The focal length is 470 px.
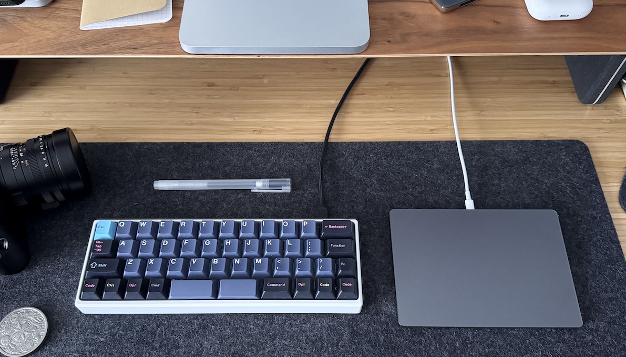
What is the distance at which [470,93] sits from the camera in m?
0.65

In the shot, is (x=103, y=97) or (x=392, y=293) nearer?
(x=392, y=293)

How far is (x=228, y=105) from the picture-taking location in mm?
644

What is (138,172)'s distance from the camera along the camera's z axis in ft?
1.93

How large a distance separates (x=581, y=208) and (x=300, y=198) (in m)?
0.33

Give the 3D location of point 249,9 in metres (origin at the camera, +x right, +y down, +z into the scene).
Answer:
(-0.07, -0.18, 0.51)

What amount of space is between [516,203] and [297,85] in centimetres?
32

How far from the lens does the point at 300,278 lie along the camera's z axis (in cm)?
49

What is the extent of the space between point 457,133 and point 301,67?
24cm

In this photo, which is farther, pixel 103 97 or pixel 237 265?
pixel 103 97

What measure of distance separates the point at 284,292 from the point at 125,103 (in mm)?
351

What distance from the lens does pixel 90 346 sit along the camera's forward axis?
0.48 metres

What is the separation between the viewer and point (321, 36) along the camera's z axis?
19.2 inches

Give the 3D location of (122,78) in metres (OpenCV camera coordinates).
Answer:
(-0.27, -0.14, 0.66)

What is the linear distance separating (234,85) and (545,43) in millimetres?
392

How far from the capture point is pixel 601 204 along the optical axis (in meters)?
0.56

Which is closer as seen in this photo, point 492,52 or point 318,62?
point 492,52

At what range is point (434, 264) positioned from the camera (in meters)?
0.52

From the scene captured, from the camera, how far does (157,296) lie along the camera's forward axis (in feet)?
1.59

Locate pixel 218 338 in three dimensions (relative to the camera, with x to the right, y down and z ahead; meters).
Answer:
(-0.10, 0.16, 0.49)

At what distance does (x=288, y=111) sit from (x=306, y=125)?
3 centimetres
